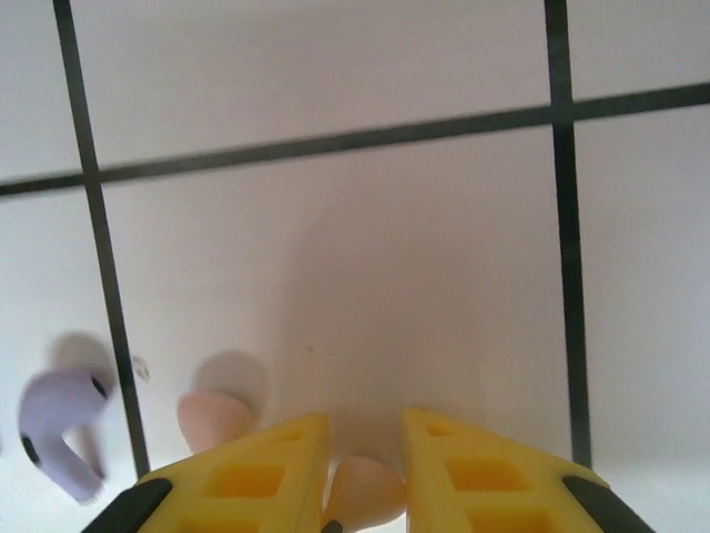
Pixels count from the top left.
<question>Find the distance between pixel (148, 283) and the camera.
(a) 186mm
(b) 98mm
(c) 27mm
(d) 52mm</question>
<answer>(b) 98mm</answer>
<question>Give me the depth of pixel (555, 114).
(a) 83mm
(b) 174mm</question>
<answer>(a) 83mm</answer>
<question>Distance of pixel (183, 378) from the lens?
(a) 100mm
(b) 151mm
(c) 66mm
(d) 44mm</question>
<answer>(a) 100mm</answer>
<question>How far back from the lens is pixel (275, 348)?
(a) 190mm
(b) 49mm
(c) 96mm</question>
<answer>(c) 96mm</answer>
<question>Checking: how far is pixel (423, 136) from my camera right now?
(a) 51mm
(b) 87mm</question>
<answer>(b) 87mm</answer>
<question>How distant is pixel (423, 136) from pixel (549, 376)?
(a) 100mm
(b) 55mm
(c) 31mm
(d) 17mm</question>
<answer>(b) 55mm</answer>
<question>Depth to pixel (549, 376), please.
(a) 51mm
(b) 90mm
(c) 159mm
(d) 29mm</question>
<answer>(b) 90mm</answer>
